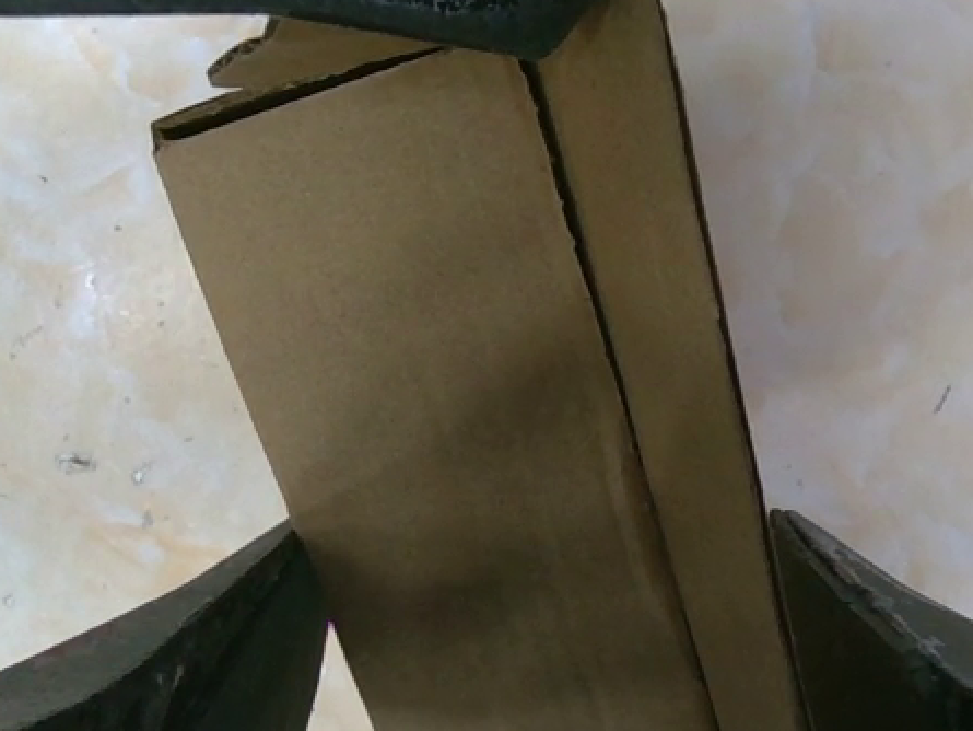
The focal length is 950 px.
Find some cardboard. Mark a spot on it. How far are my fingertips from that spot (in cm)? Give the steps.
Where the fingertips would meet: at (550, 524), depth ~ 14.9 cm
Cardboard: at (436, 195), depth ~ 10.5 cm
Forward = object depth - fingertip depth = 10.5 - 14.9 = -4.4 cm
Right of the fingertips ~ -1.1 cm
Down from the fingertips ~ -4.2 cm
Total distance = sqrt(forward**2 + right**2 + down**2) = sqrt((-4.4)**2 + (-1.1)**2 + (-4.2)**2) = 6.2 cm
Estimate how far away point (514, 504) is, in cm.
11.7
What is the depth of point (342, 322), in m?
0.111
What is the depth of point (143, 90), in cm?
20.3
